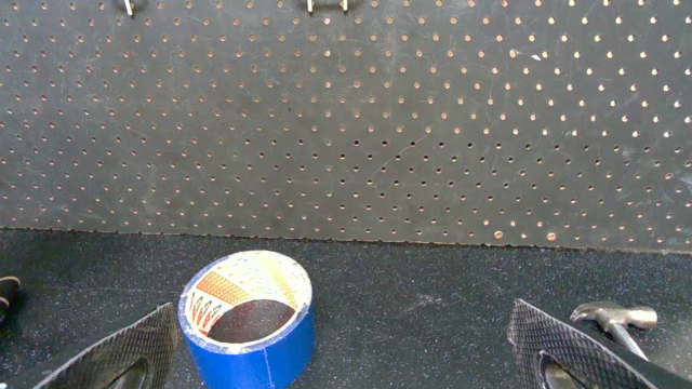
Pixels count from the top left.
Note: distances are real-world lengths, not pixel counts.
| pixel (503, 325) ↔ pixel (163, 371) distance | 10.1 in. |
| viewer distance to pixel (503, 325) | 10.8 in. |
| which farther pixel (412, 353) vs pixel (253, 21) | Pixel (253, 21). |
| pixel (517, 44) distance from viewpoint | 11.3 in. |
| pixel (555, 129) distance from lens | 12.2 in. |
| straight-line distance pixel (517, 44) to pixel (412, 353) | 10.1 in. |
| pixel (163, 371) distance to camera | 3.5 in. |
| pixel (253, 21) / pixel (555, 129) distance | 10.9 in. |
